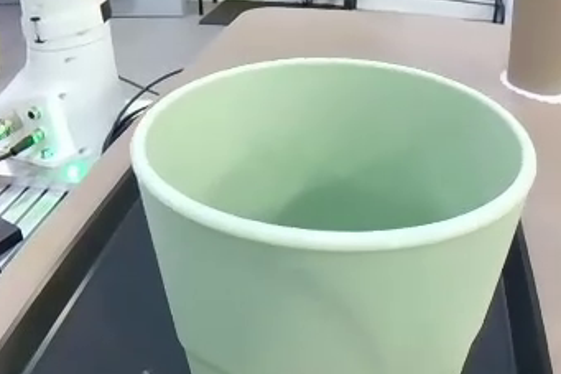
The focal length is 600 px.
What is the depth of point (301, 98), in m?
0.164
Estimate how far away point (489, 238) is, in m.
0.104
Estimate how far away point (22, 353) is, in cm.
27.2
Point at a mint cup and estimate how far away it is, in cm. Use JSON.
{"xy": [334, 200], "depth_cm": 18.1}
